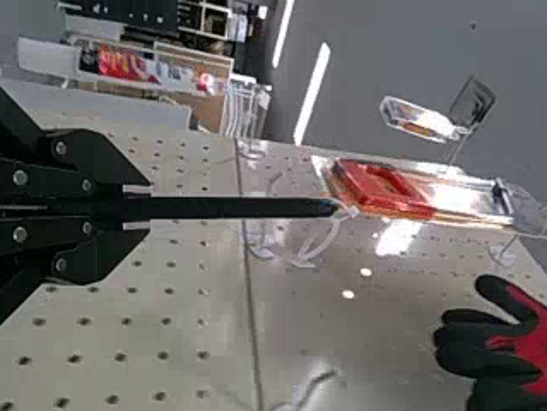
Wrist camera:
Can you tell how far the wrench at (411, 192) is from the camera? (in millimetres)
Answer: 348 millimetres
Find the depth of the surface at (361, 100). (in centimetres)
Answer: 279.1 centimetres
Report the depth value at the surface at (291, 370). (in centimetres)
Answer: 29.0 centimetres
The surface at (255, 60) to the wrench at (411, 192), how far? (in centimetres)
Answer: 604.0 centimetres
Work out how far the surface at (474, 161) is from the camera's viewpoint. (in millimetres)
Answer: 1704 millimetres
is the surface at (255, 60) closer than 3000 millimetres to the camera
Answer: no
